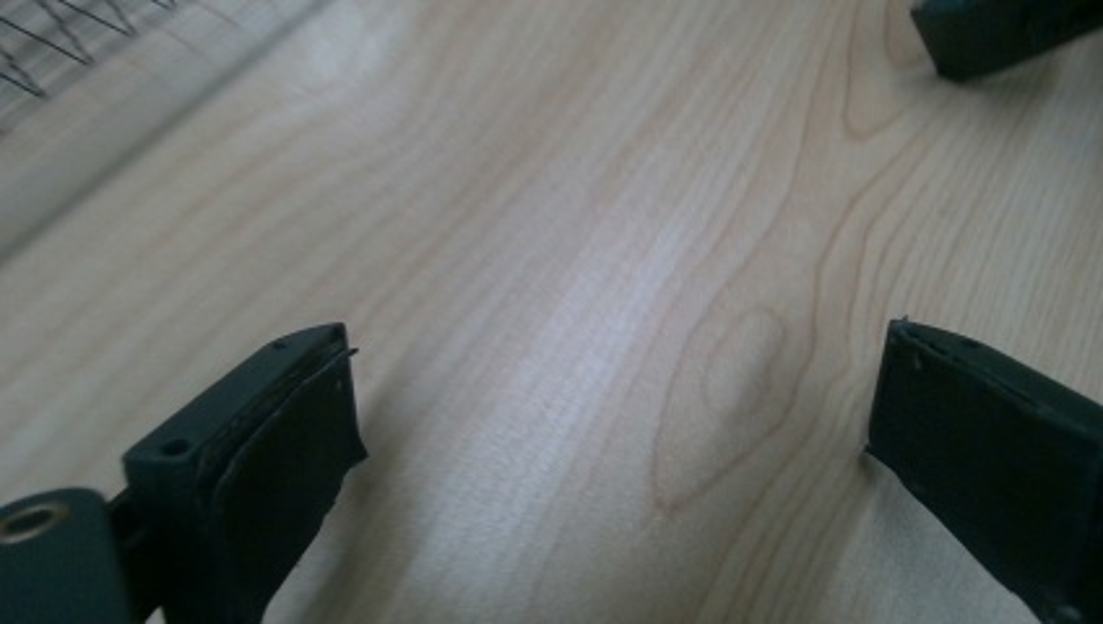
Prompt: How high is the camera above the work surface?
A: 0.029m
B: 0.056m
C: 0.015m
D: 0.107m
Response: D

